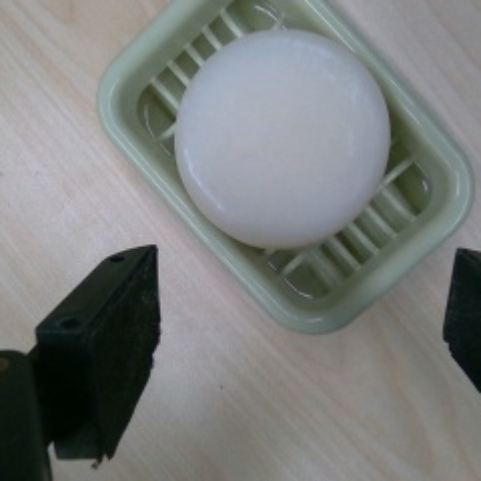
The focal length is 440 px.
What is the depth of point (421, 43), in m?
0.169
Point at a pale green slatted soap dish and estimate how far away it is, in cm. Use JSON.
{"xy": [425, 223], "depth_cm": 14.9}
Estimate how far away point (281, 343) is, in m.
0.185
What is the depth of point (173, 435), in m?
0.192
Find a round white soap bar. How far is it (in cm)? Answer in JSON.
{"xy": [283, 137], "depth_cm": 12.6}
